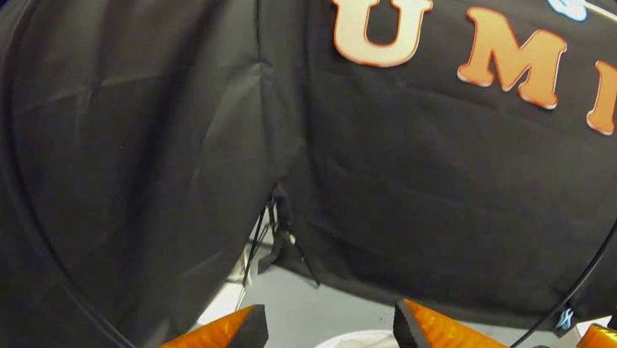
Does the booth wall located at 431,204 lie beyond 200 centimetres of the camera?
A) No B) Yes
A
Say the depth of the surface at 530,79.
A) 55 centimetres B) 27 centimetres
A
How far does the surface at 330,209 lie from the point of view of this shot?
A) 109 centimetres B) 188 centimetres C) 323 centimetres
A
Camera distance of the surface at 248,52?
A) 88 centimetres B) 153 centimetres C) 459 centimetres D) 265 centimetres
A
